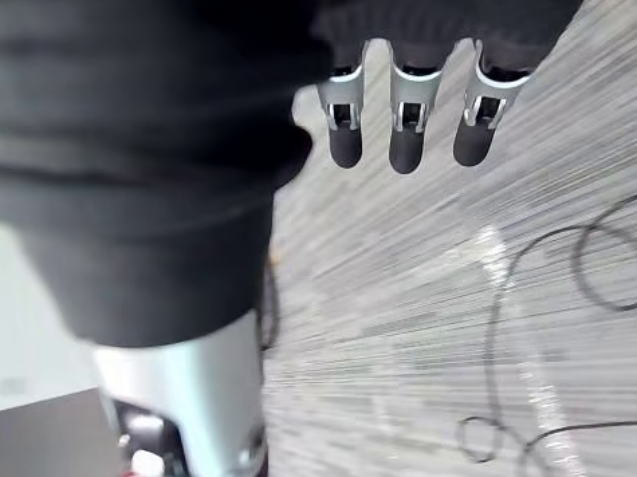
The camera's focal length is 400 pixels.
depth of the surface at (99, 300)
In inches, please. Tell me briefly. The distance from the camera to the surface at (99, 300) is 4.8 in.
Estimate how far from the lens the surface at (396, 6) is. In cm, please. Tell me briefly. From where the picture was taken, the surface at (396, 6) is about 7.4 cm away.
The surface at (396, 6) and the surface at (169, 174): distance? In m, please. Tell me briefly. The 3D distance between the surface at (396, 6) and the surface at (169, 174) comes to 0.057 m.
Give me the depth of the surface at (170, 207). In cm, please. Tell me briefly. The distance from the camera to the surface at (170, 207) is 9.4 cm.
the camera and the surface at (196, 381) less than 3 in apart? No.
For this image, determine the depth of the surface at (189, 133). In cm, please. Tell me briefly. From the lens, the surface at (189, 133) is about 8.8 cm away.
